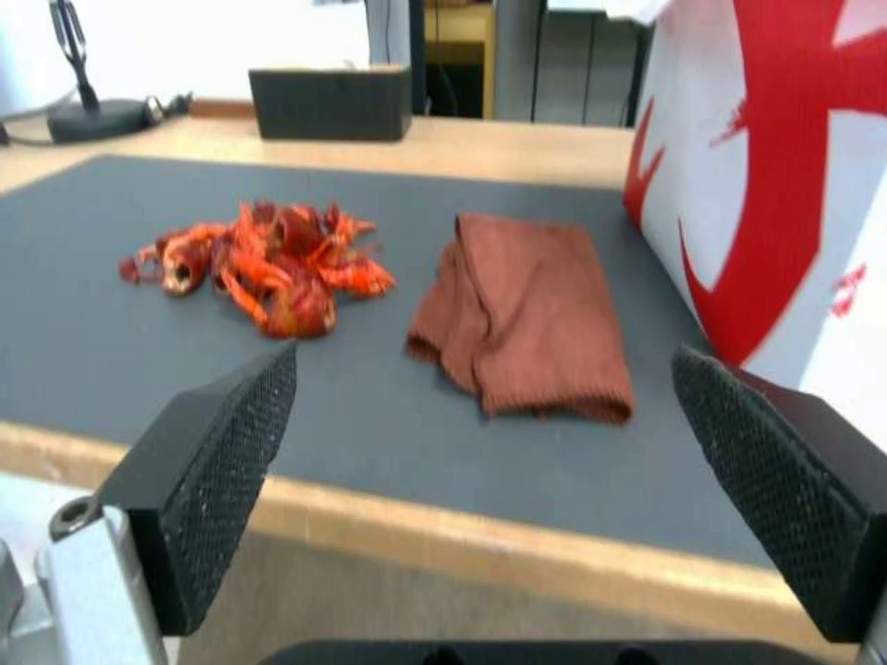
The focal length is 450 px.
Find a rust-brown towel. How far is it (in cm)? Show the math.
Position in the image: (516, 320)
Edge pixels: (418, 309), (618, 323)
Size in pixels = √((618 − 418)² + (323 − 309)²) = 200 px
Physical size ≈ 13.5 cm
Distance from the camera = focal length × physical size / size in pixels = 450 × 13.5 / 200 = 30.4 cm
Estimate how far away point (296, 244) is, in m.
0.347
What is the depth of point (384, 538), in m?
0.218
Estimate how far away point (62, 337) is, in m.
0.320
